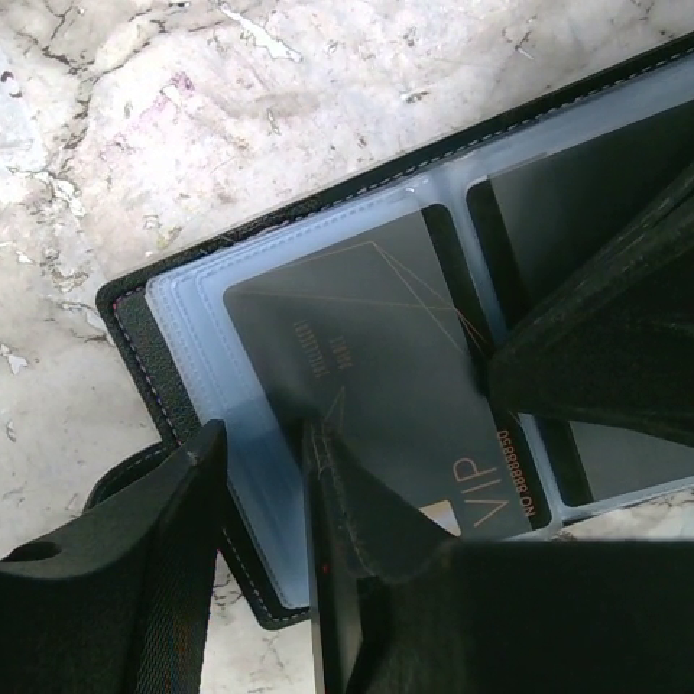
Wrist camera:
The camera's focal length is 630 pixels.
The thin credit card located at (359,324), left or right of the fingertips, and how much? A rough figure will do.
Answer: Right by 2 cm
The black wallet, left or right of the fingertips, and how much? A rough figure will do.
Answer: Left by 3 cm
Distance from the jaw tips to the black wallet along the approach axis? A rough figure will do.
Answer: 2 cm
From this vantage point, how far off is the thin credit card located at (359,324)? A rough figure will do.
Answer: 14 cm
